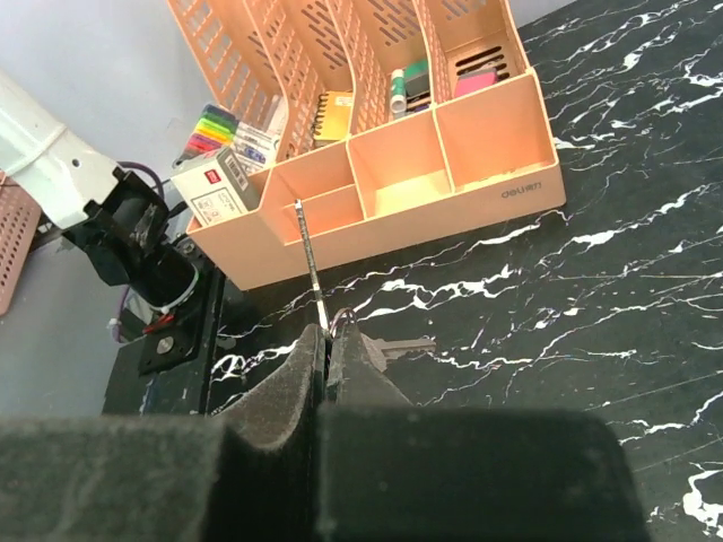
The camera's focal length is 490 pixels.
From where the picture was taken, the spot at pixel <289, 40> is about 58.9 cm away.
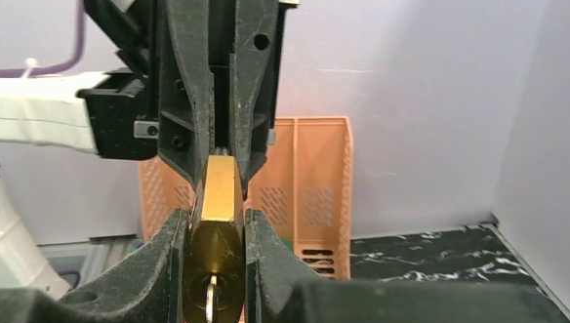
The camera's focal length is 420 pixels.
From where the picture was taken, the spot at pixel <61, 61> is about 65.5 cm away.
